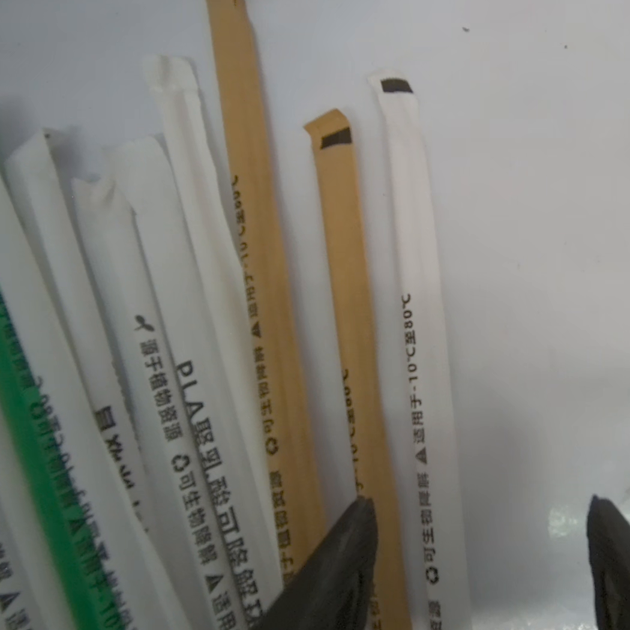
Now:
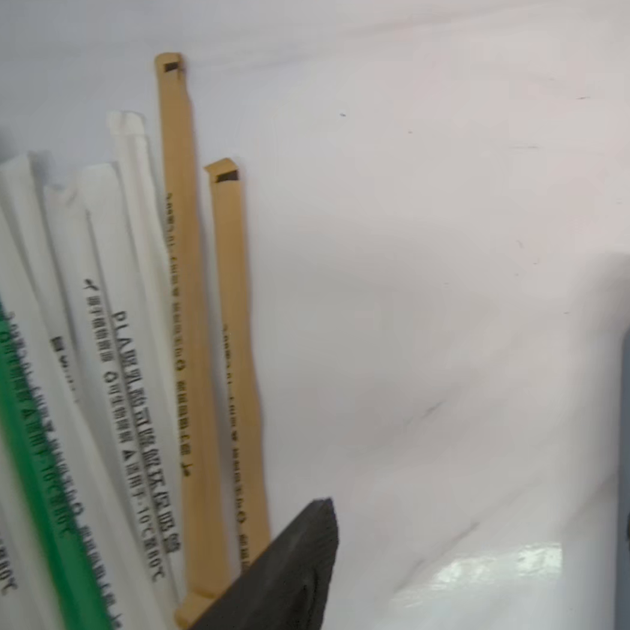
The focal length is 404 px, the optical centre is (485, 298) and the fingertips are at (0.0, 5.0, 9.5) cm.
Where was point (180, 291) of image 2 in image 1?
[262, 328]
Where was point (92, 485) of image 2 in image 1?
out of view
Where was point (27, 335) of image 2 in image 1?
[63, 409]
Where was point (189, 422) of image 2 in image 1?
[291, 537]
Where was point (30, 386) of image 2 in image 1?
[74, 487]
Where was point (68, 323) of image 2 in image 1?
[119, 383]
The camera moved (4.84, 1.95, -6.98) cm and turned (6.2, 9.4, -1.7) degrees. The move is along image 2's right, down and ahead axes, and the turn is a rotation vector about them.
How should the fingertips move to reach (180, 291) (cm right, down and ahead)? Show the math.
Same point in image 1: (262, 328)
Lens distortion: small
With the camera's turn undone = (262, 328) rotated by (-6.2, -9.4, 1.7) degrees = (160, 370)
Parallax in y = 370 - 291 = 79 px
Pixels from centre = 370 - 298 = 72 px
Depth = (focal length × move down - pixels from centre × move ahead) / parallax = (404 × 1.95 - 72 × (-6.98)) / 79 = (787.8 - (-502.56)) / 79 = 1290.36 / 79 = 16.3 cm
Right of the camera = (x - centre x) × depth / focal length = (180 - 485) × 16.3 / 404 = -12.3 cm
Down from the camera = (y - centre y) × depth / focal length = (291 - 298) × 16.3 / 404 = -0.3 cm
From the fingertips = (right, down, depth) - fingertips = (-12.3, -0.3, 16.3) - (0.0, 5.0, 9.5) = (-12.3, -5.3, 6.8) cm
Between the fingers? no
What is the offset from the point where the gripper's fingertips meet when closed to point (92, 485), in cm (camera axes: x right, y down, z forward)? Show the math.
Same point in image 1: out of view, so can't triangulate
Depth by eye ≈ 14.3 cm
Right of the camera ≈ -14.0 cm
Down from the camera ≈ 6.2 cm
From the fingertips = (right, down, depth) - fingertips = (-14.0, 6.2, 14.3) - (0.0, 5.0, 9.5) = (-14.0, 1.2, 4.8) cm
Between the fingers? no
